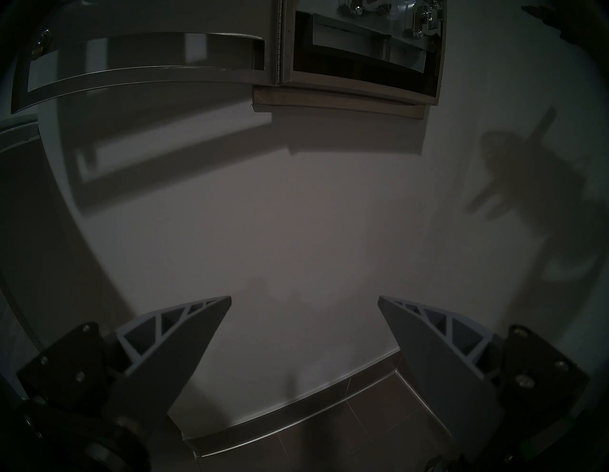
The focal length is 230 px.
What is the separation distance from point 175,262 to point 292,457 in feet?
2.67

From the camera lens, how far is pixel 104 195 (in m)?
0.27

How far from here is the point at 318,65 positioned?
0.893 feet

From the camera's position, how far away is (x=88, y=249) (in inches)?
11.13

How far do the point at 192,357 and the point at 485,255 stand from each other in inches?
29.03

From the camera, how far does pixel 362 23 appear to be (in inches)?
10.71

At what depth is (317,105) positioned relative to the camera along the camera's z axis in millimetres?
332

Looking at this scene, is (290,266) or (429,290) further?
(429,290)

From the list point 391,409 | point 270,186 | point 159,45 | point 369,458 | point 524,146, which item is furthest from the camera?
point 391,409

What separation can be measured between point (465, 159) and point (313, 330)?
1.966 feet

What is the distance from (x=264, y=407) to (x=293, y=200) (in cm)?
66.6

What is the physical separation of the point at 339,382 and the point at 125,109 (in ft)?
3.06

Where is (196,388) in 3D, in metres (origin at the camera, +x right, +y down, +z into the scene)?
(-0.256, 0.363, 0.501)

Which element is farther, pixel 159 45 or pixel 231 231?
pixel 231 231

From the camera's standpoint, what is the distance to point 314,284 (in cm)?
51.3

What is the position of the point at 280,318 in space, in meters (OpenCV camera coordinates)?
(-0.051, 0.183, 0.513)

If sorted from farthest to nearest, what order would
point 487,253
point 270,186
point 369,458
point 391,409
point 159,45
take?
point 391,409 → point 369,458 → point 487,253 → point 270,186 → point 159,45

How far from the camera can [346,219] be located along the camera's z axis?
0.47 m

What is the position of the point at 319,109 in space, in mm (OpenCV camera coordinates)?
(25, -198, 346)

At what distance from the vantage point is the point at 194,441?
1.967 ft

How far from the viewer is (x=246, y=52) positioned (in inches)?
10.52

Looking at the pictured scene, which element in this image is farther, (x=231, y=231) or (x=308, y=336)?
(x=308, y=336)

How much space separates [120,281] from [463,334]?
0.42 m
